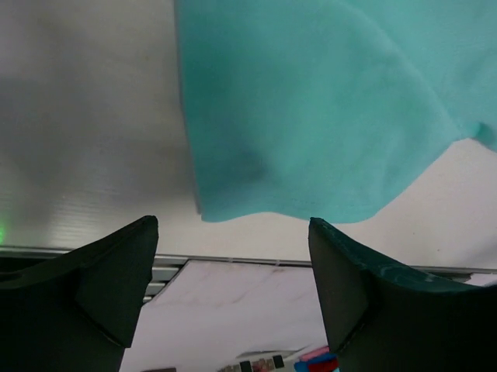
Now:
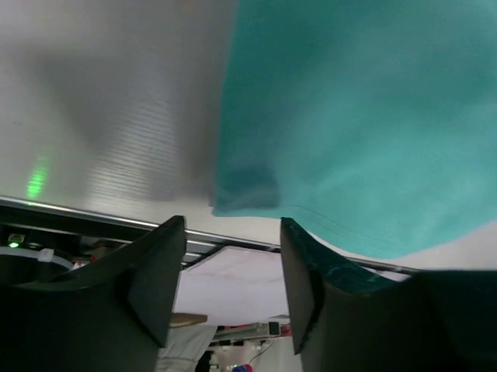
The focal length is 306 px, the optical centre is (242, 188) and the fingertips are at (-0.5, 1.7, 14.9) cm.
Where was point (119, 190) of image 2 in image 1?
[88, 220]
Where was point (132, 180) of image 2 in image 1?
[102, 207]
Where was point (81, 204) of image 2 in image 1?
[47, 242]
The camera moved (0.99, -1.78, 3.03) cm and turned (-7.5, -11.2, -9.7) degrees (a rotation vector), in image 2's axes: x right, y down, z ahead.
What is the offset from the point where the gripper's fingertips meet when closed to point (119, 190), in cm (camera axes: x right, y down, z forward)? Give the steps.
In image 1: (88, 220)
Lens distortion: small
Corrected for the turn = (88, 220) rotated by (7.5, 11.2, 9.7) degrees = (157, 159)
Shift in x = 157 - 119 = 38 px
Pixels from centre = 157 - 242 = -85 px
Depth = (focal length * move right - pixels from centre * move ahead) / shift = (306 * 0.99 - (-85) * 3.03) / 38 = (302.94 - (-257.55)) / 38 = 560.49 / 38 = 14.7 cm
Right of the camera = (x - centre x) * depth / focal length = (119 - 242) * 14.7 / 306 = -5.9 cm
Down from the camera = (y - centre y) * depth / focal length = (190 - 188) * 14.7 / 306 = 0.1 cm
Offset = (right, down, depth) - fingertips = (-5.9, 0.1, 14.7) - (-0.5, 1.7, 14.9) = (-5.4, -1.6, -0.2) cm
If I closed now, would that point be between the fingertips? no
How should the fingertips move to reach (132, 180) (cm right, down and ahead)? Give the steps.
In image 1: (102, 207)
Lens distortion: small
Corrected for the turn = (102, 207) rotated by (7.5, 11.2, 9.7) degrees = (171, 149)
Shift in x = 171 - 132 = 39 px
Pixels from centre = 171 - 242 = -71 px
Depth = (focal length * move right - pixels from centre * move ahead) / shift = (306 * 0.99 - (-71) * 3.03) / 39 = (302.94 - (-215.13)) / 39 = 518.07 / 39 = 13.3 cm
Right of the camera = (x - centre x) * depth / focal length = (132 - 242) * 13.3 / 306 = -4.8 cm
Down from the camera = (y - centre y) * depth / focal length = (180 - 188) * 13.3 / 306 = -0.3 cm
Offset = (right, down, depth) - fingertips = (-4.8, -0.3, 13.3) - (-0.5, 1.7, 14.9) = (-4.3, -2.0, -1.6) cm
If I closed now, would that point be between the fingertips? no
